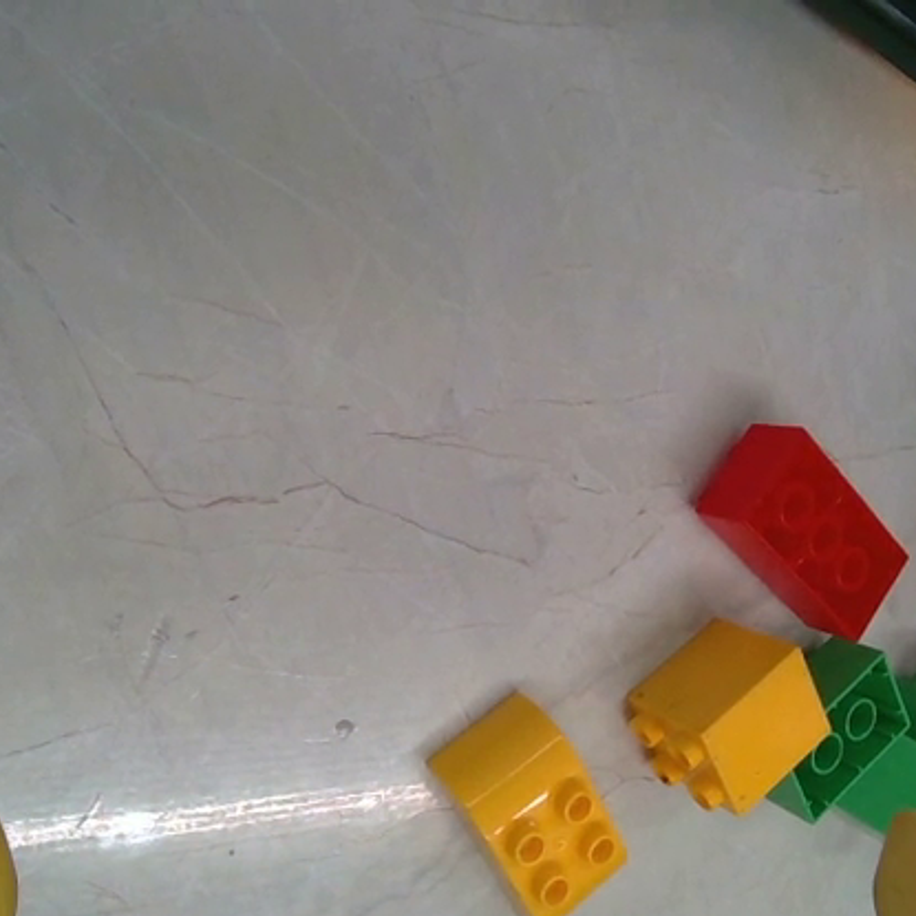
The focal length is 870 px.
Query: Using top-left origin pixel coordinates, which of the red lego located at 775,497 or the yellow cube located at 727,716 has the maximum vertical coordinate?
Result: the yellow cube
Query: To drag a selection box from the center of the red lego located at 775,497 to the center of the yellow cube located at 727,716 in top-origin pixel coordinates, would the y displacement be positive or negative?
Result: positive
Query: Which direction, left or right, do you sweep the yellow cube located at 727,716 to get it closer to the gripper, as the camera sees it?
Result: left
